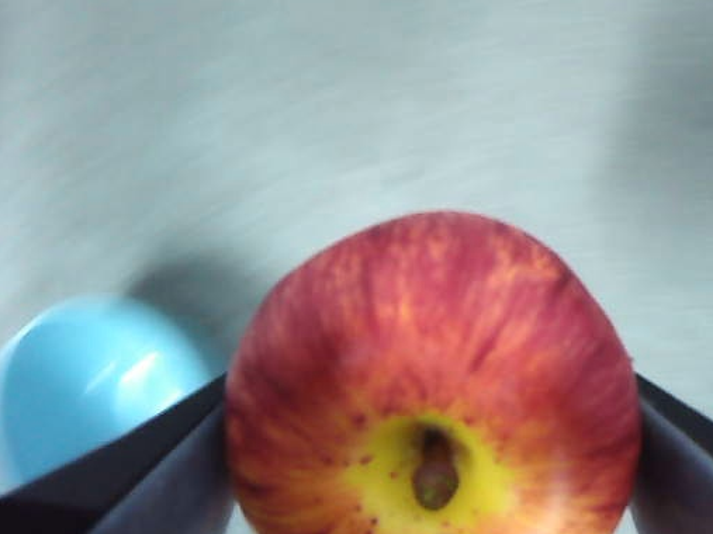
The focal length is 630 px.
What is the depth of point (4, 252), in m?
0.376
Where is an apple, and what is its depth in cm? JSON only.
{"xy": [432, 385], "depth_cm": 8.7}
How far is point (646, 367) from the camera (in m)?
0.286
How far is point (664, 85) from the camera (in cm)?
28.1
